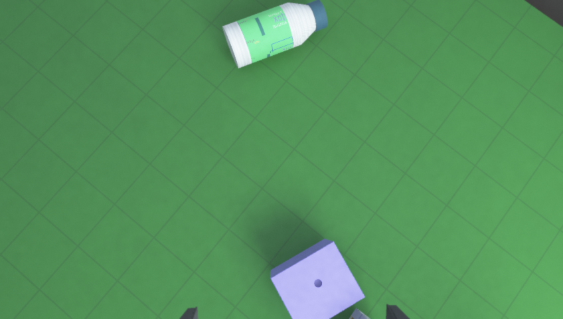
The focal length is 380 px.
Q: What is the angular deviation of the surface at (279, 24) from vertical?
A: 77°
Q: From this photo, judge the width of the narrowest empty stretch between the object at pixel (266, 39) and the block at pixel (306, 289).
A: 200 mm
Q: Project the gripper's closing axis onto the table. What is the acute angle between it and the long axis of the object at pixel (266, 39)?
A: 22°
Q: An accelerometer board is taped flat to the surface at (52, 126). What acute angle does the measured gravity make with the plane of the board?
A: 90°
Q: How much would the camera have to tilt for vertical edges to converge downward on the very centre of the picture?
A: 10°
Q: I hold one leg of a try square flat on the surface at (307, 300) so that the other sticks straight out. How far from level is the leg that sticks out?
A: 90°
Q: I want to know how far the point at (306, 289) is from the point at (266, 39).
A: 245 mm
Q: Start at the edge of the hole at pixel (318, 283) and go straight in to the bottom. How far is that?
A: 5 mm
